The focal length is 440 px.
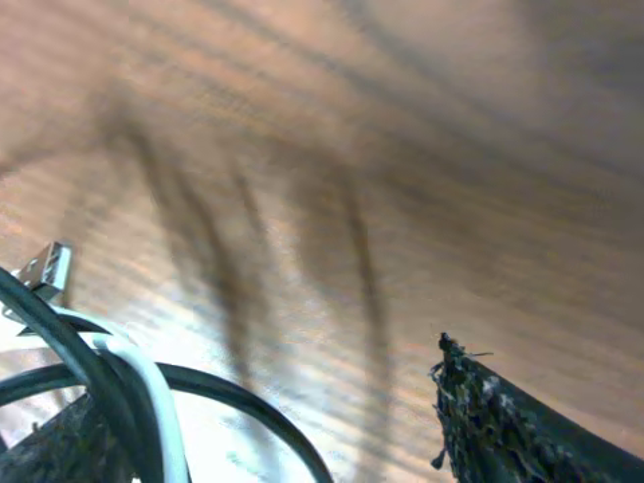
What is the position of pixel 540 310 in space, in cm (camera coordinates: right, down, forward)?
(7.6, 2.4, 16.2)

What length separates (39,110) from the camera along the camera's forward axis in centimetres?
16.9

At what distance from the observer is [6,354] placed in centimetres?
17.0

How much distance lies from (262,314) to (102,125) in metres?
0.10

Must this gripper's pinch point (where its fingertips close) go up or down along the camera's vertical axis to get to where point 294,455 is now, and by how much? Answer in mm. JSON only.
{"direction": "down", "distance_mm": 47}

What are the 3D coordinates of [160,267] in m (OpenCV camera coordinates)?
(-0.064, 0.010, 0.167)

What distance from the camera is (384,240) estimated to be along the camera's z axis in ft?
0.54

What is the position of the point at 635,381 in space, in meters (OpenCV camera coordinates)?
(0.107, 0.048, 0.161)

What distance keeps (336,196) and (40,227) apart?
0.12 meters

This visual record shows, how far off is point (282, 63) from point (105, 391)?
0.436ft

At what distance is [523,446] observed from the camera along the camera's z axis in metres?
0.07

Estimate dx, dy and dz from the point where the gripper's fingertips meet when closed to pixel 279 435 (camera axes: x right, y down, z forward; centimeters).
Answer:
(-0.6, 3.9, 6.9)

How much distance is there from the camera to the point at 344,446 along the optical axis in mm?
164

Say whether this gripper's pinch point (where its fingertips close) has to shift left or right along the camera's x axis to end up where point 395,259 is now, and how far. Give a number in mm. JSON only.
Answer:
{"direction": "right", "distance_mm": 37}

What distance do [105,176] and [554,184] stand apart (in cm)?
16.9

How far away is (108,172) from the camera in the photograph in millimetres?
168

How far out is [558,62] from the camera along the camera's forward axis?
0.16m

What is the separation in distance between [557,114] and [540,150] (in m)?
0.01

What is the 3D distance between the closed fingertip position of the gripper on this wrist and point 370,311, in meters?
0.08

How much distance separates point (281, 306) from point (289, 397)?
1.37 inches

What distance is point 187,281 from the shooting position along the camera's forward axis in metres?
0.17

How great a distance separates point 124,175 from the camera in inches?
6.59
